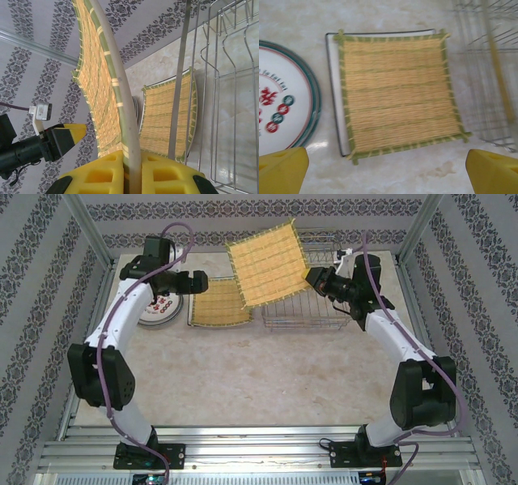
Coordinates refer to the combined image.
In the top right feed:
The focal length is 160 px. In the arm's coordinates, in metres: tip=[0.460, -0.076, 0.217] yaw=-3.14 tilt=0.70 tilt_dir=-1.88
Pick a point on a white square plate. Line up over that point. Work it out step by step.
White square plate: at (333, 81)
Where the gripper would land: (359, 140)
Gap right in the picture ~ -0.048 m
Gap up in the picture ~ 0.098 m
Picture right, in the arm's axes = (cos(yaw), sin(yaw)) = (cos(-3.14), sin(-3.14)) = (-1.000, -0.002)
Picture up, in the arm's axes = (-sin(yaw), cos(yaw)) = (0.002, -1.000)
Move = gap right * picture right + gap up * picture up = -0.048 * (-1.000, -0.002) + 0.098 * (0.002, -1.000) = (0.048, -0.098) m
Target = tip + move = (0.460, -0.076) + (0.048, -0.098) = (0.508, -0.174) m
Length of the move = sqrt(0.048**2 + (-0.098)**2) = 0.109 m
Lined up to begin with (within 0.02 m)? 0.109 >= 0.02, so no
